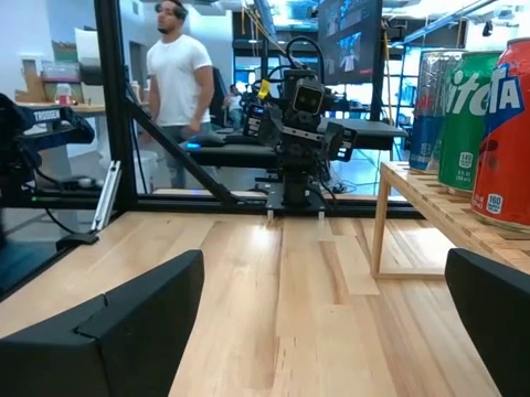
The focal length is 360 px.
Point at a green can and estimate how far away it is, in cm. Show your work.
Location: (468, 78)
Opposite edges: (449, 186), (477, 52)
Span in pixels = √((477 − 449)² + (186 − 52)²) = 137 px
Physical span ≈ 11.5 cm
Distance from the camera = focal length × physical span ÷ span in pixels = 360 × 11.5 ÷ 137 = 30.2 cm
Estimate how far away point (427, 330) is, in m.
0.409
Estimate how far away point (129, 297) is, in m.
0.074
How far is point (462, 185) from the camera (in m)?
0.320
